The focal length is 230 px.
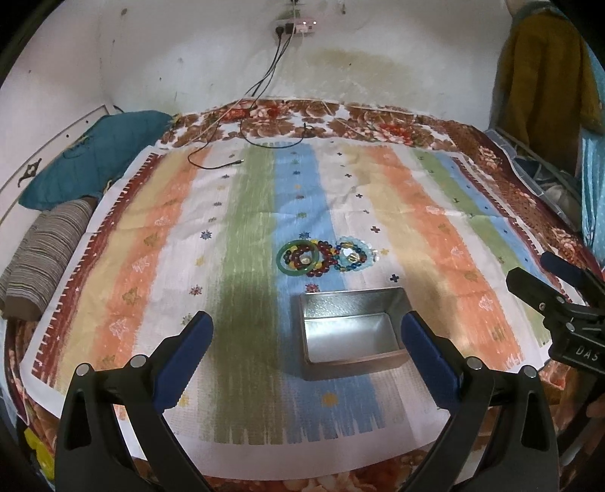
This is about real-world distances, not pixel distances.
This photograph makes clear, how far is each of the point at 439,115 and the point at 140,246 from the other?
1366 millimetres

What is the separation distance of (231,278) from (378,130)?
2.683 feet

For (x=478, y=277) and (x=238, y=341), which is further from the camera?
(x=478, y=277)

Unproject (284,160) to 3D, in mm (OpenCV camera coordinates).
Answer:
(-63, -256, 628)

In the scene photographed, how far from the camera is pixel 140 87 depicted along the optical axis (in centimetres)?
68.1

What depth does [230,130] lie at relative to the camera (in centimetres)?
76.2

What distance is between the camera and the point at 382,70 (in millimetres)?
778

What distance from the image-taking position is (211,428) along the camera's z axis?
0.19m

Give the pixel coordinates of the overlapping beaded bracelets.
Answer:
(327, 255)

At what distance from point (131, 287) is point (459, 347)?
0.55 metres

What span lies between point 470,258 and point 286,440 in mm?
484

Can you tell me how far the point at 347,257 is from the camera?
401mm

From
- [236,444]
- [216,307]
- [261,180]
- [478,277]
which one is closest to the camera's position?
[236,444]

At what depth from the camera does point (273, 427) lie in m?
0.20

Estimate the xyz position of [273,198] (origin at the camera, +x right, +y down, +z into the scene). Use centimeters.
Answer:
(-7.3, -11.5, 50.6)

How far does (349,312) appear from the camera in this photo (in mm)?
312

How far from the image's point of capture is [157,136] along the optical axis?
0.71 metres

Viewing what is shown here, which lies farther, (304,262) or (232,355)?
(304,262)

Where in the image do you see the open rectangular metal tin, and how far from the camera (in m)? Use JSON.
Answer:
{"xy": [352, 333], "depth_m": 0.301}
